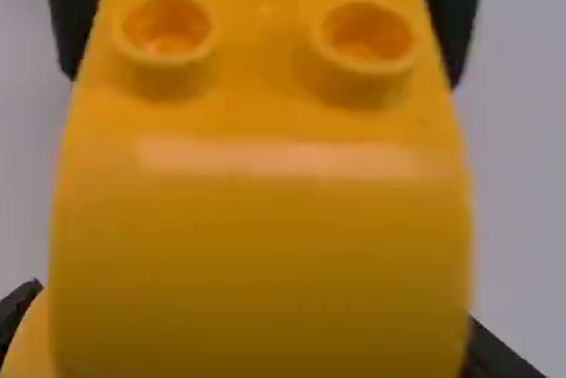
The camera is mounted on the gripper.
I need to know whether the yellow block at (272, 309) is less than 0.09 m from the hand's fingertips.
Yes
